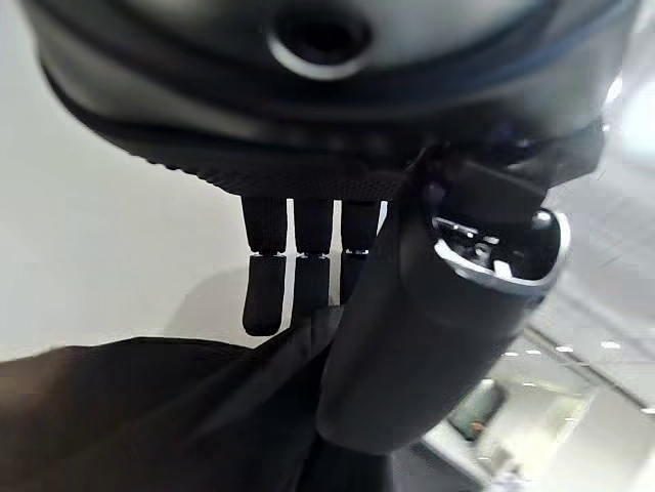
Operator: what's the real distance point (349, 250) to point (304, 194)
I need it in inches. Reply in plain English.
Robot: As the crow flies, point (349, 250) to point (304, 194) is 1.7 inches.
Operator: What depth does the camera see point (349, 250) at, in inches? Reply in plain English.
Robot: The depth of point (349, 250) is 5.1 inches.
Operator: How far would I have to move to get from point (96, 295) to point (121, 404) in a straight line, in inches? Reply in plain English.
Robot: The direct distance between point (96, 295) and point (121, 404) works out to 5.7 inches.
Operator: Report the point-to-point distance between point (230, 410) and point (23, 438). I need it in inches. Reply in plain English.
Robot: Measured point to point, point (230, 410) and point (23, 438) are 1.9 inches apart.
